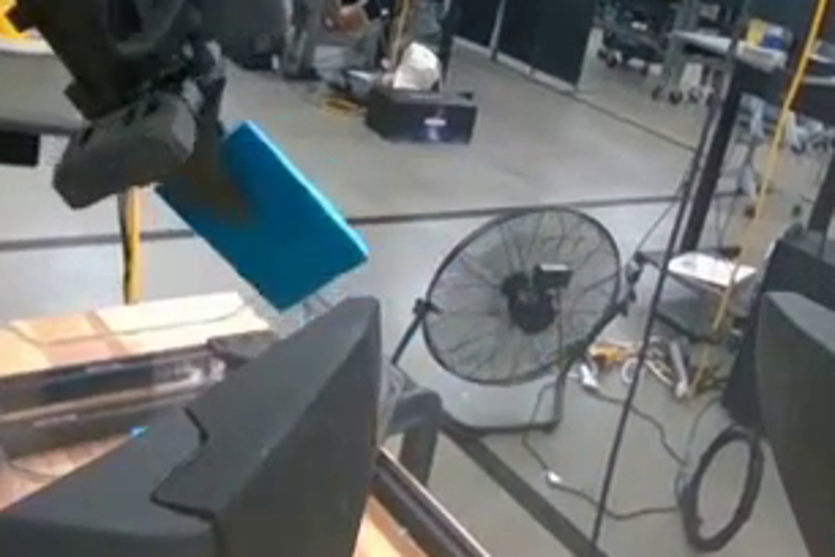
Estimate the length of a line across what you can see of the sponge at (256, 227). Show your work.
Actual size ~ 6.2 cm
Edges: (226, 257), (307, 180)
Size in the image = sqrt((307 - 226)**2 + (257 - 180)**2) = 112 px
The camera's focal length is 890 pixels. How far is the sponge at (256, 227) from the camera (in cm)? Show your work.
Depth = focal length * actual size / size in the image = 890 * 6.2 / 112 = 49.3 cm
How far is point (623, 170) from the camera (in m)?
4.767
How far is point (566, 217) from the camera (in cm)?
218.0
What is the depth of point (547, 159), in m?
4.703
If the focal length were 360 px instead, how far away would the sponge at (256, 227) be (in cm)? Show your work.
Depth = focal length * actual size / size in the image = 360 * 6.2 / 112 = 19.9 cm
